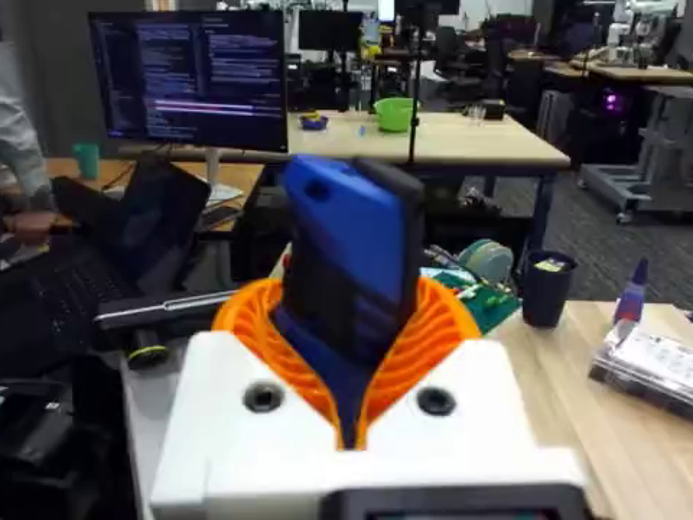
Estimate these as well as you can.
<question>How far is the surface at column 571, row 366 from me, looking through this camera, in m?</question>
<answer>around 0.732 m</answer>
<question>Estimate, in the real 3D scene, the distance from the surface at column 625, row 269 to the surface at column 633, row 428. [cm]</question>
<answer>around 184.2 cm</answer>
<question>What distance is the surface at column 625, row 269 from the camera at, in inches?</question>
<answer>around 89.1 in</answer>
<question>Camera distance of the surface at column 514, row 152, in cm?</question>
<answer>around 176.1 cm</answer>
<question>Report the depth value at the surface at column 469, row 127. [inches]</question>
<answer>around 82.1 in</answer>
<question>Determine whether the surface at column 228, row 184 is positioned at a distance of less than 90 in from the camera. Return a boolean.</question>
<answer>true</answer>
